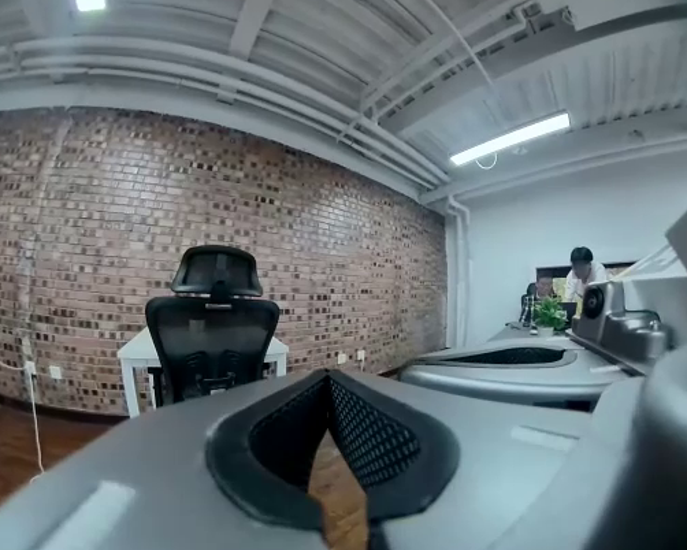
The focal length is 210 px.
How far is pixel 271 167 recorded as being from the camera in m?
1.591

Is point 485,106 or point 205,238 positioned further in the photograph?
point 485,106

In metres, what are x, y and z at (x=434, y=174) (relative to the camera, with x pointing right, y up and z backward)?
(1.218, 1.319, -2.465)

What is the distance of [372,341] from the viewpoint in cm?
221.9

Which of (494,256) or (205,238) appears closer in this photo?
(205,238)

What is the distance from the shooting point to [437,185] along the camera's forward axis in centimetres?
267.9

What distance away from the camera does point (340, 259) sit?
199.1 centimetres

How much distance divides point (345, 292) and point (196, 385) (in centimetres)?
150.9

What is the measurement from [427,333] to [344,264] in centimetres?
179.6

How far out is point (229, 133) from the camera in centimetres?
135.5

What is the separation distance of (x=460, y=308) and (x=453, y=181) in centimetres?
180.8

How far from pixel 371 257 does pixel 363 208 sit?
1.816ft

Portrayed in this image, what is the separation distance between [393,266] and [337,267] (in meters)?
0.833

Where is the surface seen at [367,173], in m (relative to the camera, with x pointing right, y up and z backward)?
(0.291, 1.189, -2.254)

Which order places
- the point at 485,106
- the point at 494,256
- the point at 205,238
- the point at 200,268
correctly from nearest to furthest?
the point at 200,268
the point at 205,238
the point at 485,106
the point at 494,256

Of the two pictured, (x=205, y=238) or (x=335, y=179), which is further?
(x=335, y=179)

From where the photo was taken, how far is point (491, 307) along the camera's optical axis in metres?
2.583

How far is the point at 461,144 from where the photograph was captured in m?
2.253

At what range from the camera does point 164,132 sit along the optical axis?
1036mm

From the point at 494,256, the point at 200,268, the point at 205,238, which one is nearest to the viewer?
the point at 200,268

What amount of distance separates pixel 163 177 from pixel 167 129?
1.408 feet

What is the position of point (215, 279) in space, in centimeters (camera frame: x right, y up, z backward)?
(-43.4, -1.8, -62.5)

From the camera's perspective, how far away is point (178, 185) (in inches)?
45.04
